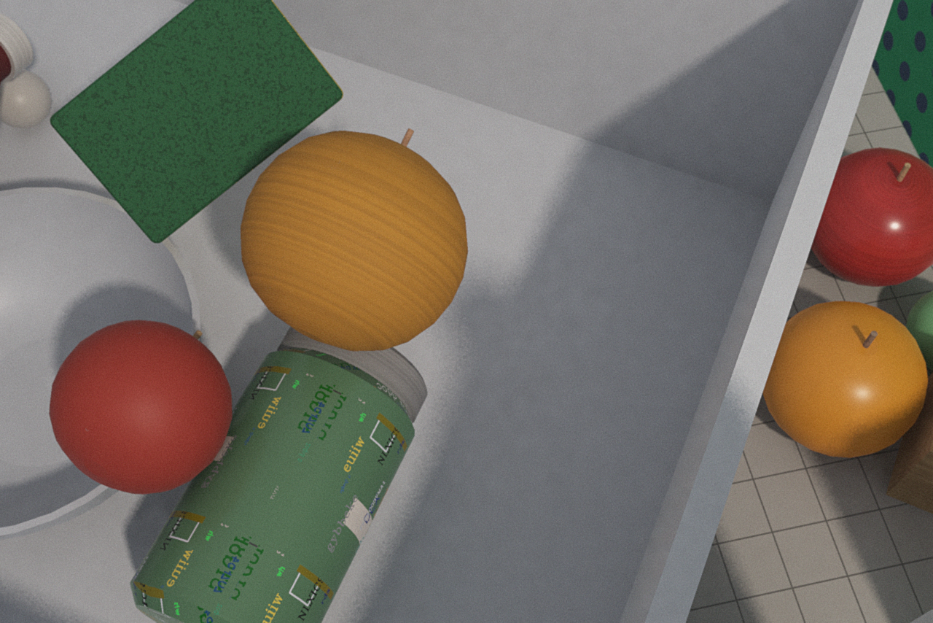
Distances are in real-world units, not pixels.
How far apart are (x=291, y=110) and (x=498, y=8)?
4.95 inches

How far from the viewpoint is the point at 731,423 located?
286 millimetres

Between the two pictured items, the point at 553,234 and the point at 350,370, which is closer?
the point at 350,370

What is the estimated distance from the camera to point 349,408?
0.394m

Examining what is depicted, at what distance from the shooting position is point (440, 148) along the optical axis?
54.1 centimetres

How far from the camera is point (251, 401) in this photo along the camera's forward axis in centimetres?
40.0

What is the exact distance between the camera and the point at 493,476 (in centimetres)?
45.5

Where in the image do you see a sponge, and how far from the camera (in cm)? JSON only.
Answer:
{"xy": [196, 109], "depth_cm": 41.8}

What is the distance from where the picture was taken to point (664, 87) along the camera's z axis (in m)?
0.489

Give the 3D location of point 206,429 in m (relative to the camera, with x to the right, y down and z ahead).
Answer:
(-0.090, 0.041, 0.363)

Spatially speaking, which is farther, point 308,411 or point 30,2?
point 30,2

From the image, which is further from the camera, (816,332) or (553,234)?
(553,234)

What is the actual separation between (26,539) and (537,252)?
0.857 feet

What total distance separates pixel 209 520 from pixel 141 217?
130mm

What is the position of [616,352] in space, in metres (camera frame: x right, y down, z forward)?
(0.069, 0.019, 0.483)

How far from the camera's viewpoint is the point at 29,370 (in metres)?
0.476

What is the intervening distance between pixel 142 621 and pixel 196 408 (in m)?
0.121

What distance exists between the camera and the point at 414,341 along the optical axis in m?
0.487
